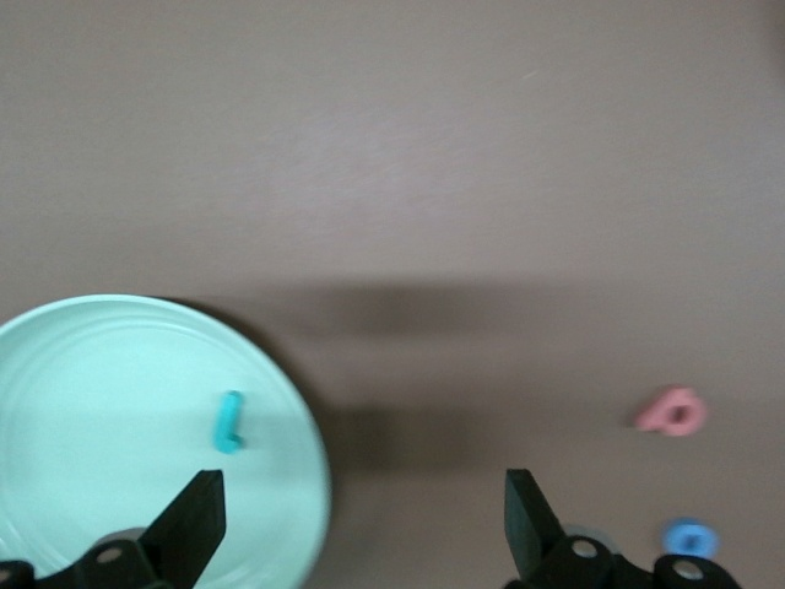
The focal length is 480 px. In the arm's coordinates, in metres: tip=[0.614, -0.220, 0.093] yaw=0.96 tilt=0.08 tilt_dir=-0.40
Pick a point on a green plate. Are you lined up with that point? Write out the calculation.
Green plate: at (115, 381)
Going straight down, the gripper lands at: (374, 383)
Gap right in the picture ≈ -0.136 m
Gap up in the picture ≈ 0.007 m
Picture right, in the arm's axes = (cos(yaw), sin(yaw)) = (cos(0.96), sin(0.96)) = (0.574, 0.819)
Picture up, in the arm's axes = (-sin(yaw), cos(yaw)) = (-0.819, 0.574)
Move = gap right × picture right + gap up × picture up = -0.136 × (0.574, 0.819) + 0.007 × (-0.819, 0.574) = (-0.084, -0.107) m
New position = tip + move = (0.614, -0.220) + (-0.084, -0.107) = (0.530, -0.327) m
Distance to move = √((-0.084)² + (-0.107)²) = 0.136 m
Lined up (within 0.02 m)? 0.136 ≥ 0.02, so no
